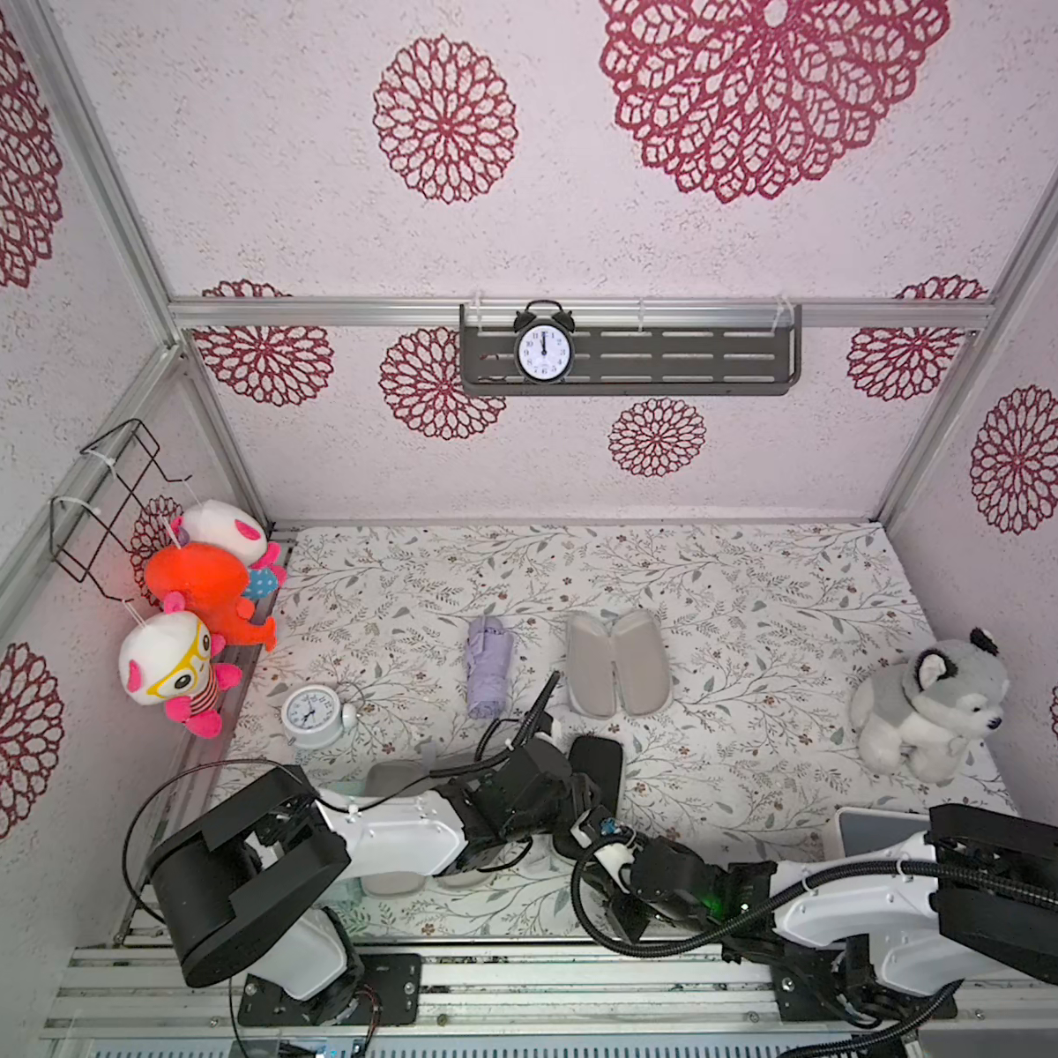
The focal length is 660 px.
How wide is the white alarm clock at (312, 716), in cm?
8.9
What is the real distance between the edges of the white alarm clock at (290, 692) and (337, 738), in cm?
10.1
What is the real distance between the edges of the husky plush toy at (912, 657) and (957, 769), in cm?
20.3
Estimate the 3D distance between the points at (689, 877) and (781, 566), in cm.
70.3
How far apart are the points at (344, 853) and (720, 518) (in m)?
1.00
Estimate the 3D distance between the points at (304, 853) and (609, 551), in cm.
83.8
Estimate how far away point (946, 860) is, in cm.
48.6
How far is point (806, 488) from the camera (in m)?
1.24
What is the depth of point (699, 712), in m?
0.99
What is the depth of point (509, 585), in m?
1.15
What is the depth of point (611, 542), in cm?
122.0
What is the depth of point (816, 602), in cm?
112.9
